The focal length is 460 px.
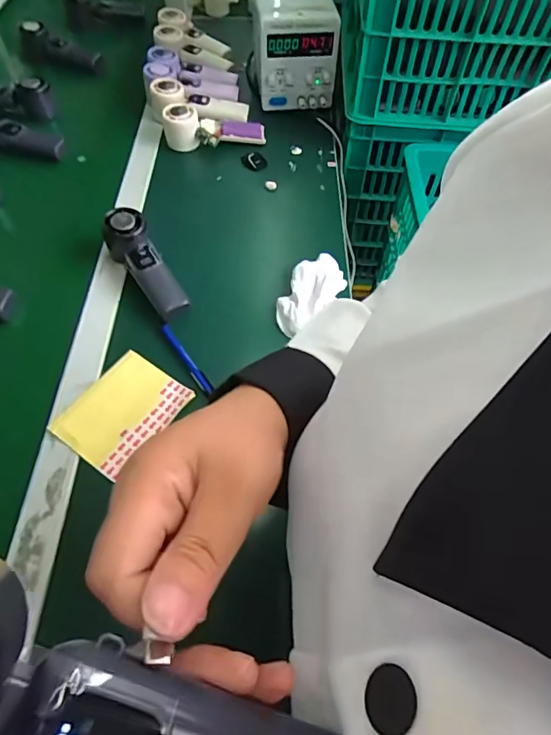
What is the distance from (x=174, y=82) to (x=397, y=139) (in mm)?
390

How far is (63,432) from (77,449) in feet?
0.083

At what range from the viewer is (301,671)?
0.187m

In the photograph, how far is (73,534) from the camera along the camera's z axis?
17.43 inches

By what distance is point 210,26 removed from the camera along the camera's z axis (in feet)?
3.325

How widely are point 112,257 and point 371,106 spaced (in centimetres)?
46.2

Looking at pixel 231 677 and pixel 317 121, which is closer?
pixel 231 677

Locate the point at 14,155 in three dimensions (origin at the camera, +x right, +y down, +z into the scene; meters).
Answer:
(-0.418, -0.343, 0.717)

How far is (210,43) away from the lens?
2.768ft

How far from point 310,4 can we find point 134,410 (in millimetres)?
675

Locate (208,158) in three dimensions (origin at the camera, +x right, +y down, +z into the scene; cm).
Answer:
(-10.9, -34.5, 72.8)

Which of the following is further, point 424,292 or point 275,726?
point 424,292

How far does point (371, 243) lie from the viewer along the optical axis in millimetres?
923

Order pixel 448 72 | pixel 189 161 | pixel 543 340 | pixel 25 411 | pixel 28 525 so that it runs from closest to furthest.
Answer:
pixel 543 340 < pixel 28 525 < pixel 448 72 < pixel 189 161 < pixel 25 411

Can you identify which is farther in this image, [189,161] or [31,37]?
[31,37]

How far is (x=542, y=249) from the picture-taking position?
16.1cm

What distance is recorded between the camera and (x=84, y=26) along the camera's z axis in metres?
0.982

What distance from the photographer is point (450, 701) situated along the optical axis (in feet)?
0.471

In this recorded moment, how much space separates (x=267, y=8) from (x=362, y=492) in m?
0.779

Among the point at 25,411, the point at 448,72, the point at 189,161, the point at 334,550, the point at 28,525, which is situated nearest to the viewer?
the point at 334,550

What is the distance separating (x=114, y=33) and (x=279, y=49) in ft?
1.795

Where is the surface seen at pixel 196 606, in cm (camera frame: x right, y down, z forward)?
(-2.5, 7.6, 15.4)

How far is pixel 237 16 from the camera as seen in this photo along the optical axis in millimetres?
1004
